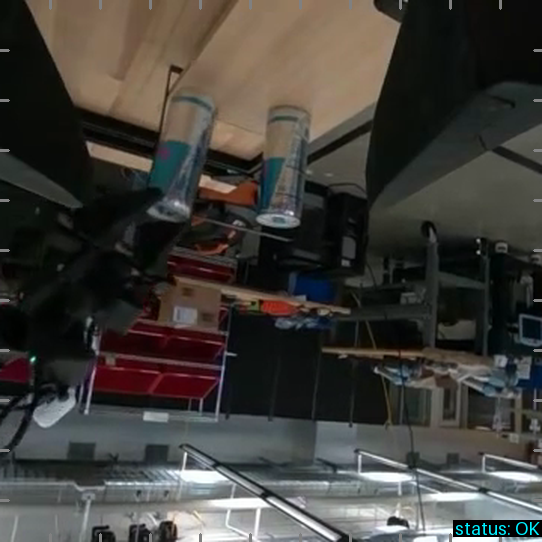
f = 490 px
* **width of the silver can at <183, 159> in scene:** 5.1cm
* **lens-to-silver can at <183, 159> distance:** 51.7cm
